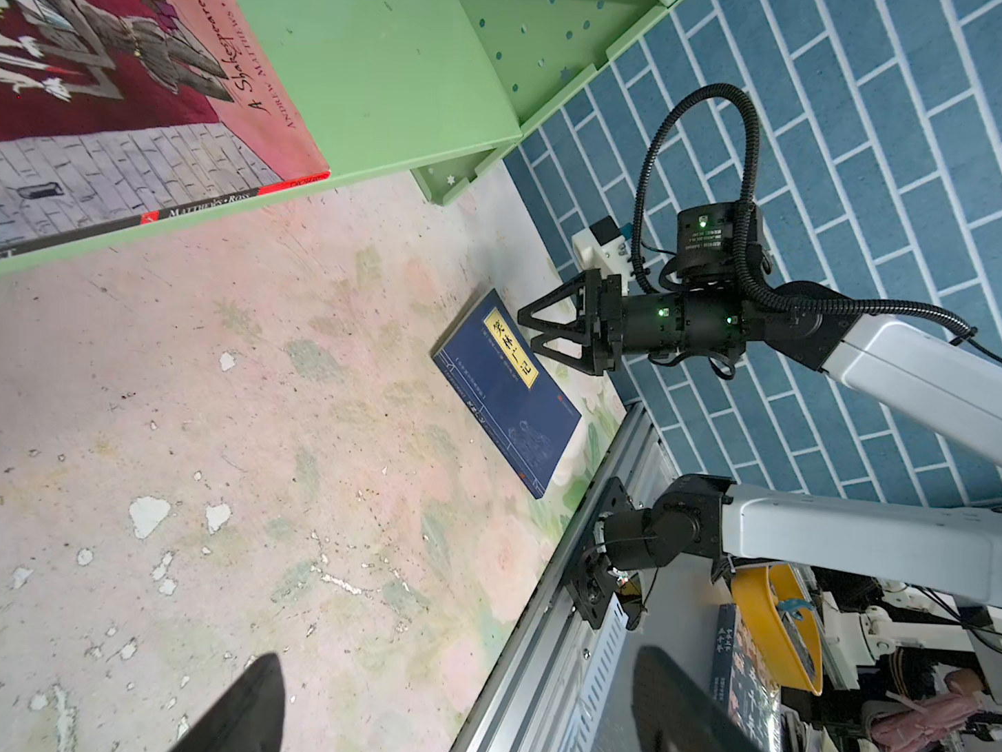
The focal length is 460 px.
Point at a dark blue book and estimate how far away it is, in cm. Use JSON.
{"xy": [523, 410], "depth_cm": 51.4}
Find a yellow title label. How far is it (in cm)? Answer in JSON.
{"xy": [496, 324], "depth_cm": 52.4}
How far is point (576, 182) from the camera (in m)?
0.717
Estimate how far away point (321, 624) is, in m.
0.300
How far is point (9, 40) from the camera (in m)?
0.148
